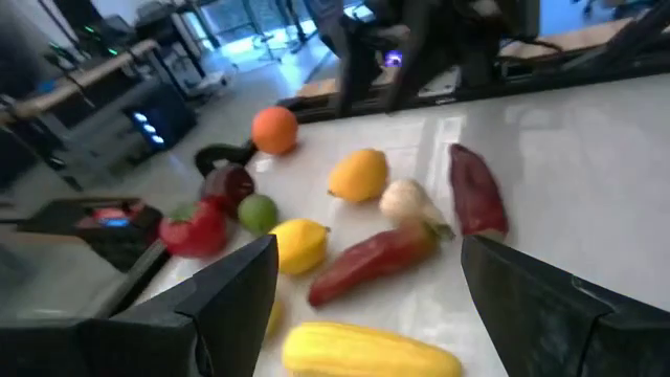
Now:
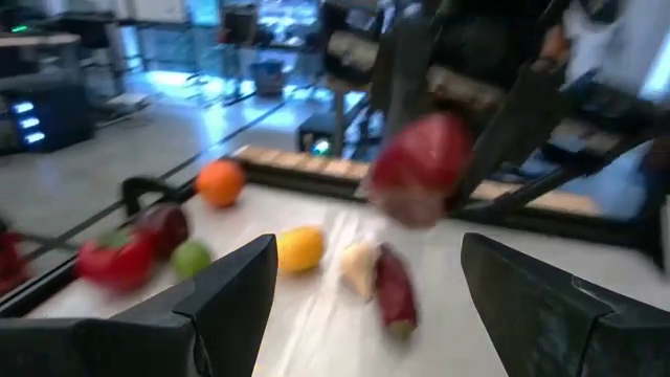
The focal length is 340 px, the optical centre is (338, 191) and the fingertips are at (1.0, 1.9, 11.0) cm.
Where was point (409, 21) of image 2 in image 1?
out of view
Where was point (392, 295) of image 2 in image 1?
[469, 204]
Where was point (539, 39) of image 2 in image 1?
out of view
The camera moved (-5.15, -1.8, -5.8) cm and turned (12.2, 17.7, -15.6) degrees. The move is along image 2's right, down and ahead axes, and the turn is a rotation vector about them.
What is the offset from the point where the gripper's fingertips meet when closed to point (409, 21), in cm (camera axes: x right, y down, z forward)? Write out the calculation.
Match in image 1: out of view, so can't triangulate
Estimated depth ≈ 17.1 cm
Right of the camera = (x - centre x) * depth / focal length = (409 - 338) * 17.1 / 340 = 3.6 cm
Down from the camera = (y - centre y) * depth / focal length = (21 - 191) * 17.1 / 340 = -8.6 cm
From the fingertips = (right, down, depth) - fingertips = (3.6, -8.6, 17.1) - (1.0, 1.9, 11.0) = (2.6, -10.5, 6.1) cm
If I closed now, would that point be between the fingertips? no
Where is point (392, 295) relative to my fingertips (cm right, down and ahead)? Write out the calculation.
Match in image 1: (469, 204)
Lens distortion: small
With the camera's turn undone = (469, 204) rotated by (-12.2, -17.7, 15.6) degrees = (344, 295)
Shift in x = 344 - 392 = -48 px
Pixels from centre = 344 - 338 = 6 px
Depth = (focal length * move right - pixels from centre * move ahead) / shift = (340 * (-5.15) - 6 * (-5.8)) / (-48) = (-1751 - (-34.8)) / (-48) = -1716.2 / (-48) = 35.8 cm
Right of the camera = (x - centre x) * depth / focal length = (392 - 338) * 35.8 / 340 = 5.7 cm
Down from the camera = (y - centre y) * depth / focal length = (295 - 191) * 35.8 / 340 = 11.0 cm
From the fingertips = (right, down, depth) - fingertips = (5.7, 11.0, 35.8) - (1.0, 1.9, 11.0) = (4.7, 9.1, 24.8) cm
If I closed now, would that point be between the fingertips? no
